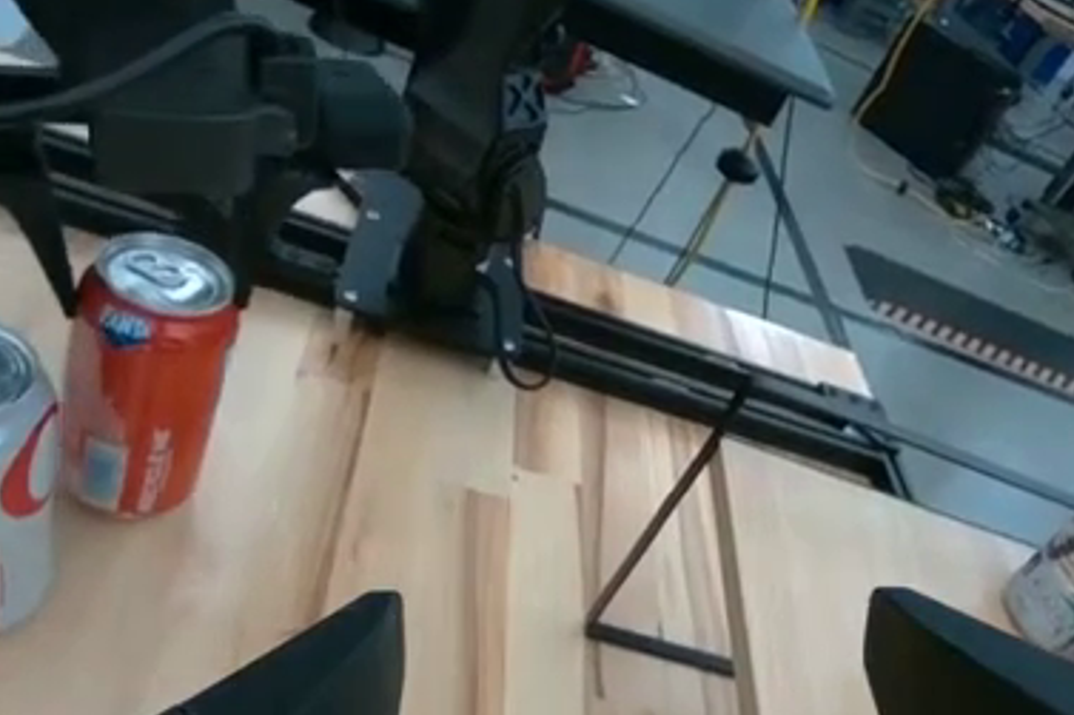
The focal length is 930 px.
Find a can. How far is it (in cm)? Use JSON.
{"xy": [146, 374], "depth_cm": 37.3}
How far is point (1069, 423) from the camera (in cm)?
298.0
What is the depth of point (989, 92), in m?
3.940
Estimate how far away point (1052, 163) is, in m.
4.315
